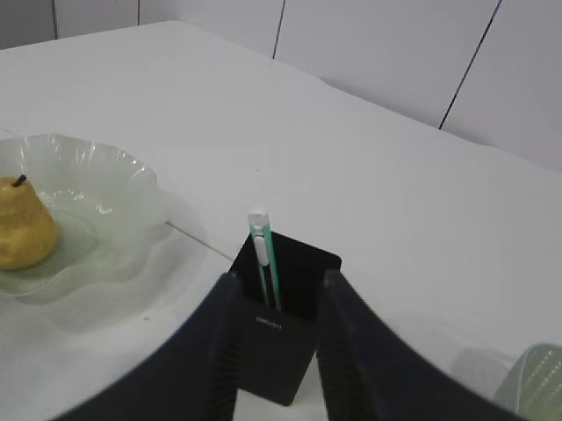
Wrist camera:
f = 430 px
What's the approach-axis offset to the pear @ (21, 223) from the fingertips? 220 millimetres or so.
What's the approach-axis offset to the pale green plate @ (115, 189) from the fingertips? 329 millimetres or so.
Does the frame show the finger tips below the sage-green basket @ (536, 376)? No.
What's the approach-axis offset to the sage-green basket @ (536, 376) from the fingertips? 139 millimetres or so.
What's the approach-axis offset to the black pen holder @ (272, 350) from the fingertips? 130 millimetres or so.
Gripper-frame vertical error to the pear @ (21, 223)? The TCP, moving up or down in the tool frame to center on the pear @ (21, 223), needs to go 96 millimetres down.
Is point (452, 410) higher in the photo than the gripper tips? No.
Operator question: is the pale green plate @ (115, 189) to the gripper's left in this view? Yes
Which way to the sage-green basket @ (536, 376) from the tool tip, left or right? That's right.
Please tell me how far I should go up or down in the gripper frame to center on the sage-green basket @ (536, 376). It's 192 millimetres down.
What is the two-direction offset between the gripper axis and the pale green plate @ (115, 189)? It's 169 millimetres left and 115 millimetres down in the gripper's frame.
